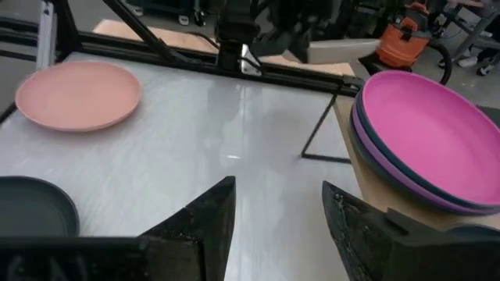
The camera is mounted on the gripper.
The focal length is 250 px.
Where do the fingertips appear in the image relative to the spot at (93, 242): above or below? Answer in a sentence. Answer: The fingertips appear above the spot at (93, 242) in the image.
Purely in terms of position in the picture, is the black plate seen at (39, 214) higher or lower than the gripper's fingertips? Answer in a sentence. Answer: The black plate seen at (39, 214) is lower in the picture.
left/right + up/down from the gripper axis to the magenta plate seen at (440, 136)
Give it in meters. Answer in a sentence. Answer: The alignment correction needed for the magenta plate seen at (440, 136) in the tool frame is 0.237 m to the right and 0.053 m down.
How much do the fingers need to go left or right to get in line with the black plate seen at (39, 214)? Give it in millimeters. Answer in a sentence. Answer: Lining my fingers up with the black plate seen at (39, 214) takes a sideways move of 282 mm to the left.
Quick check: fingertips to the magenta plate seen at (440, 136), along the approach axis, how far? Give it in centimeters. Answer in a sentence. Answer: Along the tool axis, the magenta plate seen at (440, 136) sits beyond the tool tip by 21.6 cm.
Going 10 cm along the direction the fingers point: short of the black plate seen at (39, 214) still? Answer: Yes.
